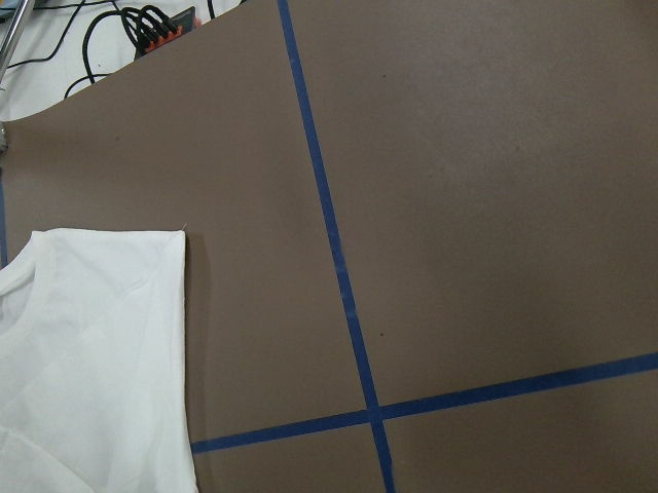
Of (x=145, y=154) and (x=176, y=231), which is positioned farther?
(x=145, y=154)

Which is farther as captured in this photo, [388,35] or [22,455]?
[22,455]

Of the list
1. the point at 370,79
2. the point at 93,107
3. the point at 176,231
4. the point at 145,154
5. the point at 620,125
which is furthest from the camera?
the point at 93,107

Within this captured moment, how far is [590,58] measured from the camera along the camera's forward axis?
345mm

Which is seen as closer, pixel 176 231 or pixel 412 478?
pixel 412 478

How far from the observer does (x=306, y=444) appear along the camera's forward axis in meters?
0.381

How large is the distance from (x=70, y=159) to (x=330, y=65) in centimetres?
31.8

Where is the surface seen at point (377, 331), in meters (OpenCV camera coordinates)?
(0.037, 0.068, 0.373)

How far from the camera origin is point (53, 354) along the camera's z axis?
496 mm

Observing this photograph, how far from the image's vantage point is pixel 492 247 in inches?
13.81

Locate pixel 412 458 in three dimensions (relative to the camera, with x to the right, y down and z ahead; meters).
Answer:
(0.061, 0.157, 0.349)

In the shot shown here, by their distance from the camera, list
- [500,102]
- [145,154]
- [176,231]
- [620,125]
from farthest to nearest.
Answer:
[145,154], [176,231], [500,102], [620,125]

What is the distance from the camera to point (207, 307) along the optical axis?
436mm

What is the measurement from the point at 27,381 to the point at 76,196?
204 mm

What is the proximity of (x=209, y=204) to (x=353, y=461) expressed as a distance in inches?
10.22

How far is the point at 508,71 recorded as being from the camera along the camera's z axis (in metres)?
0.366

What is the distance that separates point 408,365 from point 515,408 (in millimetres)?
79

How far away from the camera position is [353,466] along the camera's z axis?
1.196 feet

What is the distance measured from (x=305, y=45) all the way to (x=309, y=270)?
20.9 centimetres

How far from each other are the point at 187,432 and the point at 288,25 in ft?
1.268

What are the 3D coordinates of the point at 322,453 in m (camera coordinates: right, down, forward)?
(-0.006, 0.165, 0.375)

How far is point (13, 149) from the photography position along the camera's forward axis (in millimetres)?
570

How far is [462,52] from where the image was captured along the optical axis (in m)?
0.382
